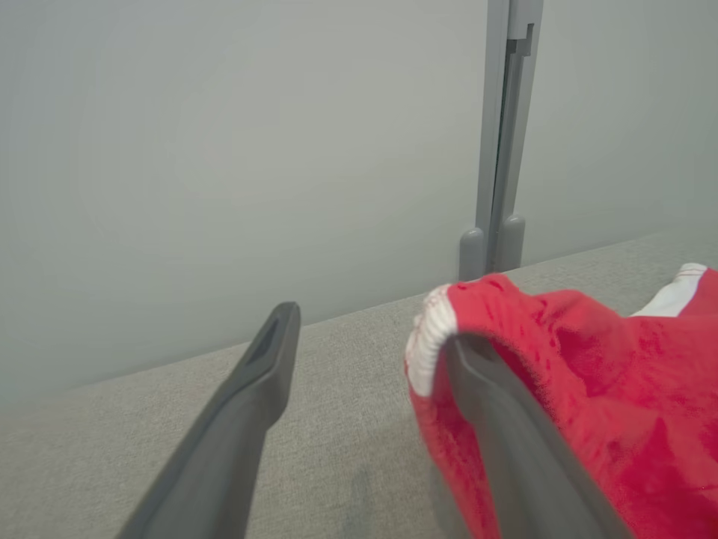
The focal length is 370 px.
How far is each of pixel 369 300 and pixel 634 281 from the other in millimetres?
368

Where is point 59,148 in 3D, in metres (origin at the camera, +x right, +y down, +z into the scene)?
(-0.304, -0.123, 0.380)

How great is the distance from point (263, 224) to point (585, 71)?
18.63 inches

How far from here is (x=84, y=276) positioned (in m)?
0.45

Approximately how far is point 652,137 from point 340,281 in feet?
1.78

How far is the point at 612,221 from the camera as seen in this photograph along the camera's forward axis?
2.070ft

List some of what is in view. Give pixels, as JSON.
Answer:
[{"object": "garment", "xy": [682, 389]}]

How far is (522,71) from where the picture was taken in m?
0.47

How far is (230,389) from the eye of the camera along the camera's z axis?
7.4cm

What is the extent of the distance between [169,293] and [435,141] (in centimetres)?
39.7

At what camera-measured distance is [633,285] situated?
245 millimetres

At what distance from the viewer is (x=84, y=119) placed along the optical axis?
1.228ft

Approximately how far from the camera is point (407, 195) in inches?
19.73

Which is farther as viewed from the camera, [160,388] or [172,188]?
[172,188]

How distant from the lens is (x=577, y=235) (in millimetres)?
628

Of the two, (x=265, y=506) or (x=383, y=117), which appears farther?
(x=383, y=117)

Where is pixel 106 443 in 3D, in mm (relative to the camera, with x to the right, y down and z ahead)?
(-149, 102, 213)
